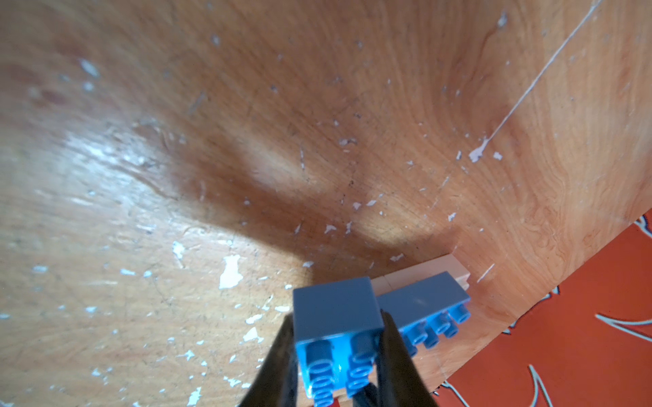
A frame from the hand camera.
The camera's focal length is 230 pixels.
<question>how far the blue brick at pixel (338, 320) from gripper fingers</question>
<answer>15 mm</answer>
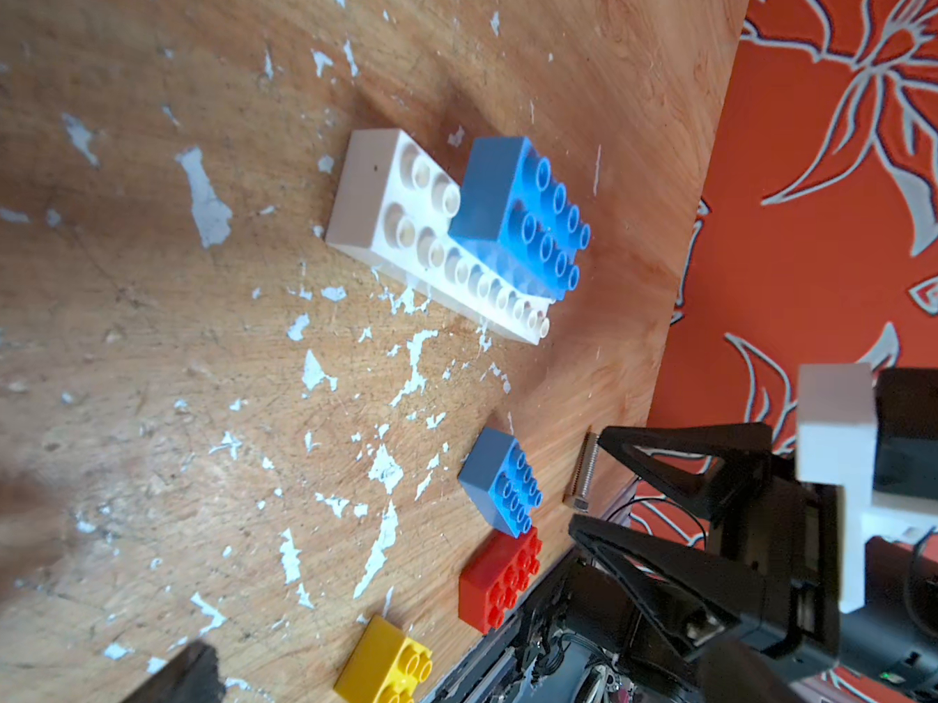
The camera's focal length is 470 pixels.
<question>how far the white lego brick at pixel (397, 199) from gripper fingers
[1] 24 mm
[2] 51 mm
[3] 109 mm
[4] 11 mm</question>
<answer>[3] 109 mm</answer>
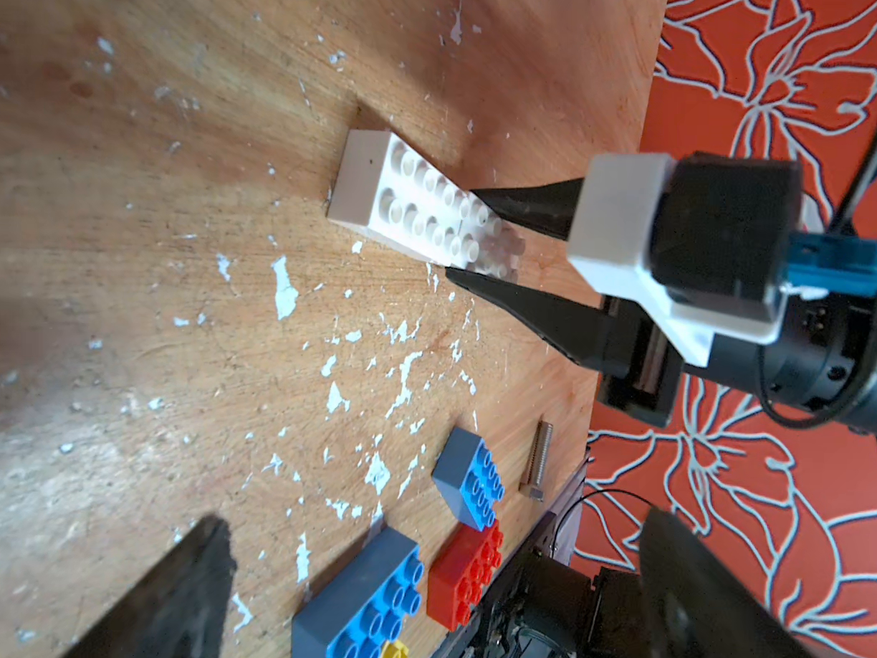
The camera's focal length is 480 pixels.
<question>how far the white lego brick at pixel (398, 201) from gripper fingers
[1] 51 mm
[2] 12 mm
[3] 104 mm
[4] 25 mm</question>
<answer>[3] 104 mm</answer>
